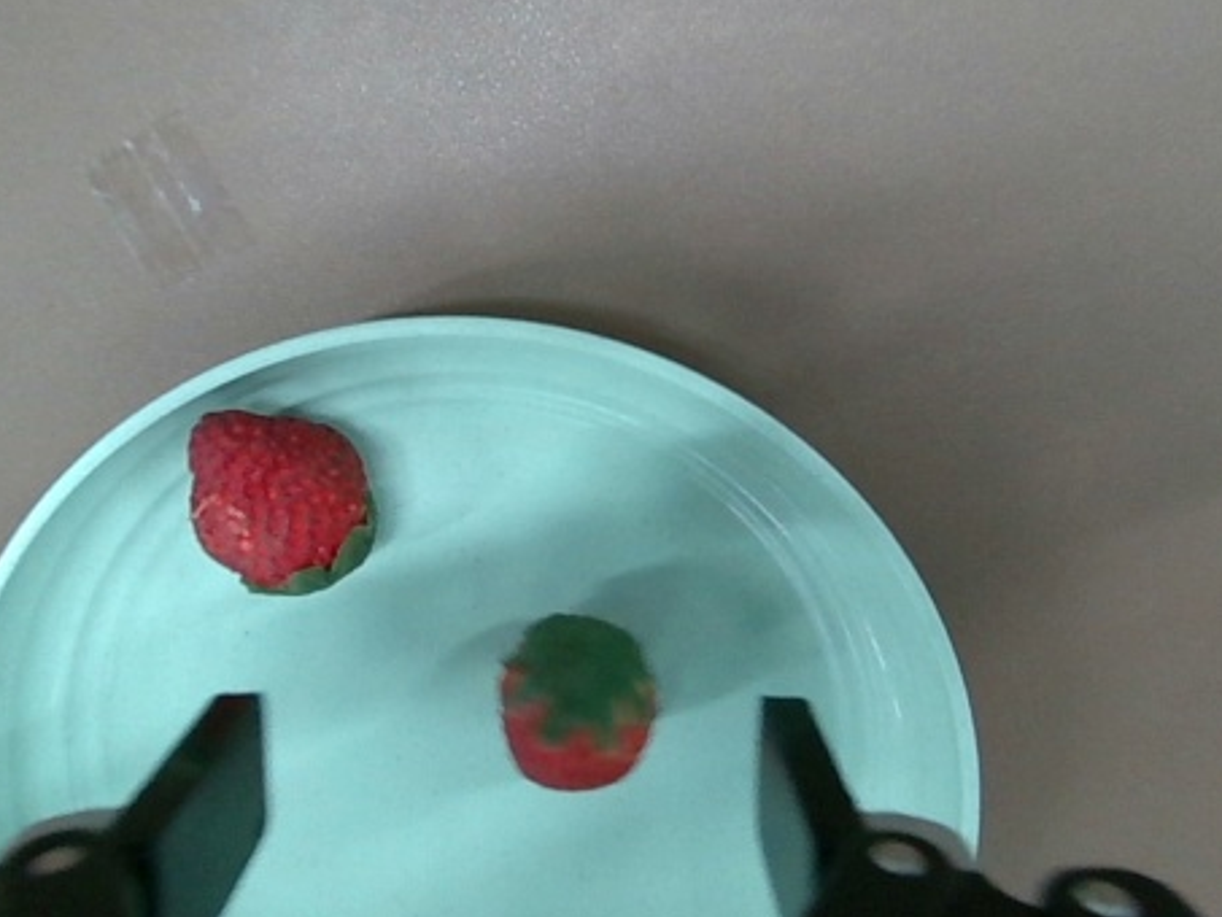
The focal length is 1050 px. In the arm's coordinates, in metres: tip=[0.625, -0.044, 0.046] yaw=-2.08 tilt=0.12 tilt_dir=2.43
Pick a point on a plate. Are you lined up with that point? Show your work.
Plate: at (559, 470)
Going straight down, the gripper lands at: (532, 596)
Offset right in the image ≈ 0.007 m
Offset up in the image ≈ 0.027 m
Image right, in the arm's axes = (cos(yaw), sin(yaw)) = (cos(-2.08), sin(-2.08)) = (-0.487, -0.873)
Image up, in the arm's axes = (-sin(yaw), cos(yaw)) = (0.873, -0.487)
Move = offset right · image right + offset up · image up = 0.007 · (-0.487, -0.873) + 0.027 · (0.873, -0.487) = (0.020, -0.019) m
Target = tip + move = (0.625, -0.044) + (0.020, -0.019) = (0.645, -0.063) m
Distance to move = √(0.020² + (-0.019)²) = 0.028 m
Lined up (within 0.02 m)? 0.028 ≥ 0.02, so no
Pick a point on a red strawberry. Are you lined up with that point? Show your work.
Red strawberry: at (284, 516)
Going straight down, the gripper lands at: (532, 596)
Offset right in the image ≈ -0.041 m
Offset up in the image ≈ 0.028 m
Image right, in the arm's axes = (cos(yaw), sin(yaw)) = (cos(-2.08), sin(-2.08)) = (-0.487, -0.873)
Image up, in the arm's axes = (-sin(yaw), cos(yaw)) = (0.873, -0.487)
Move = offset right · image right + offset up · image up = -0.041 · (-0.487, -0.873) + 0.028 · (0.873, -0.487) = (0.044, 0.022) m
Target = tip + move = (0.625, -0.044) + (0.044, 0.022) = (0.669, -0.022) m
Distance to move = √(0.044² + 0.022²) = 0.049 m
Lined up (within 0.02 m)? 0.049 ≥ 0.02, so no
